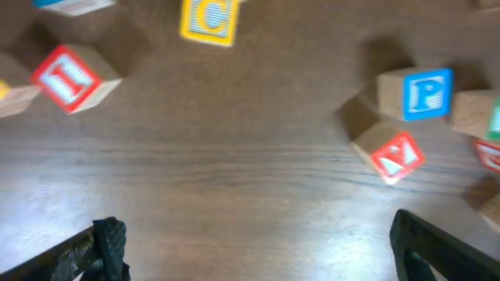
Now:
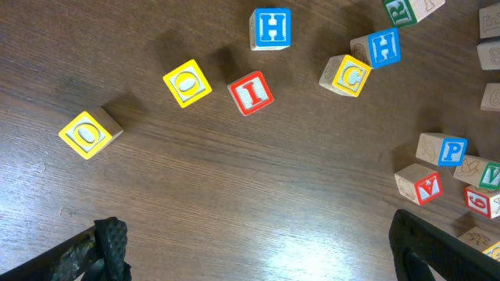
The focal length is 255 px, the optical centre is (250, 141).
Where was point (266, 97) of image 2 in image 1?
[88, 81]
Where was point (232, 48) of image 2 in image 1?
[46, 20]
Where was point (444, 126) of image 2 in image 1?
[415, 54]
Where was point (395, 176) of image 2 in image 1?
[354, 145]
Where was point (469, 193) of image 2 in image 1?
[481, 148]
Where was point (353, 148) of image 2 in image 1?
[276, 120]
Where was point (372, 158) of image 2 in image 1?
[310, 128]
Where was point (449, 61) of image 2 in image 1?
out of view
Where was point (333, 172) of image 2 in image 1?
[256, 159]
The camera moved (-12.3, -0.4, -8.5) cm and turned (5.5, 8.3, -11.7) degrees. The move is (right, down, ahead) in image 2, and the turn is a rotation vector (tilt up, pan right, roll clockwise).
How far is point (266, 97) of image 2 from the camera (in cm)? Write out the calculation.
Match in image 1: (88, 81)
Lens distortion: small
With the camera's turn undone = (88, 81) rotated by (-5.5, -8.3, 11.7) degrees = (51, 63)
Parallax in x = 51 − 266 = -215 px
Pixels from centre = 51 − 250 = -199 px
Depth = (focal length × move right − pixels from centre × move ahead) / parallax = (255 × (-12.3) − (-199) × (-8.5)) / (-215) = (-3136.5 − 1691.5) / (-215) = -4828 / (-215) = 22.5 cm
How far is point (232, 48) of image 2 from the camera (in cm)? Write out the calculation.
Match in image 1: (46, 20)
Lens distortion: small
With the camera's turn undone = (46, 20) rotated by (-5.5, -8.3, 11.7) degrees = (21, -10)
Parallax in x = 21 − 232 = -211 px
Pixels from centre = 21 − 250 = -229 px
Depth = (focal length × move right − pixels from centre × move ahead) / parallax = (255 × (-12.3) − (-229) × (-8.5)) / (-211) = (-3136.5 − 1946.5) / (-211) = -5083 / (-211) = 24.1 cm
